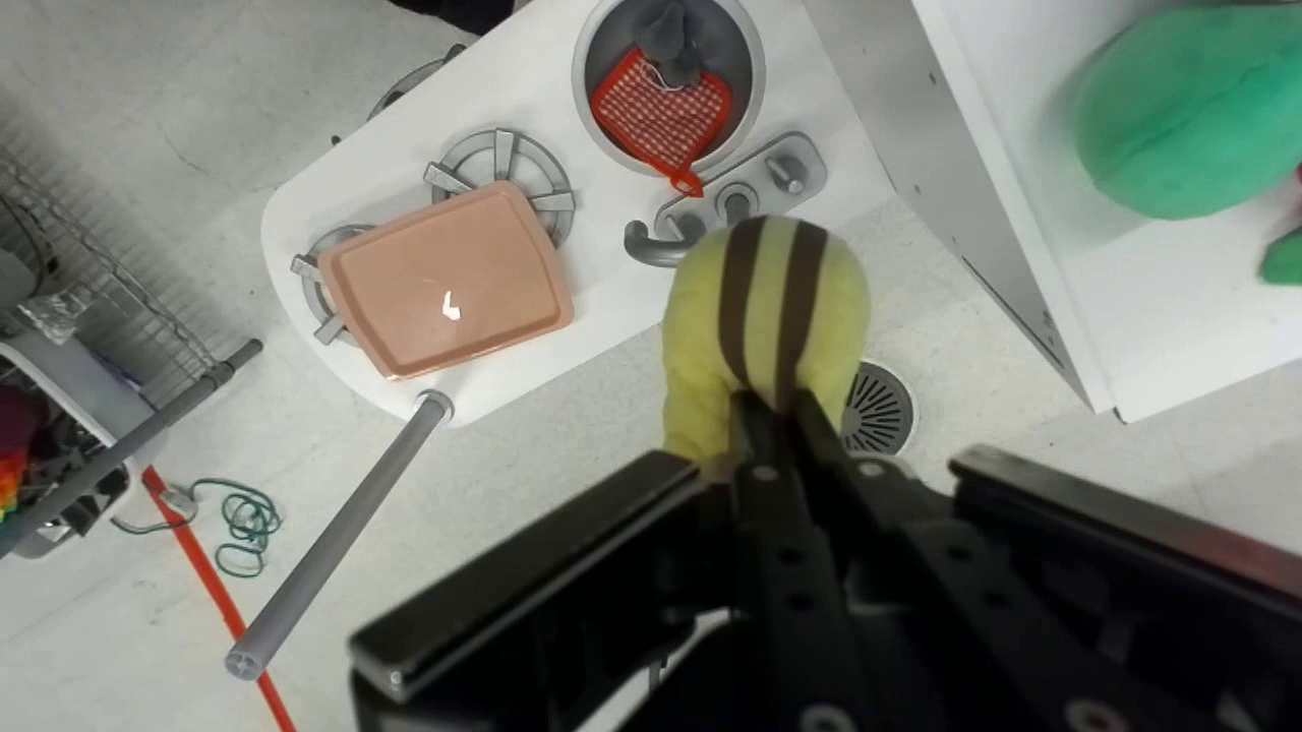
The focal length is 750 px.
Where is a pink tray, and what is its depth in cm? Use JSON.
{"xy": [449, 285], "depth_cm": 71.1}
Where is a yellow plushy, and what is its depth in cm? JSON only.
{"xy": [696, 305], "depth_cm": 17.0}
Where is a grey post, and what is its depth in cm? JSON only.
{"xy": [346, 529], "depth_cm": 61.4}
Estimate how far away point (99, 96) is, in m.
1.166
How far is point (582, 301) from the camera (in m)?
0.720
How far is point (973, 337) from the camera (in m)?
1.194
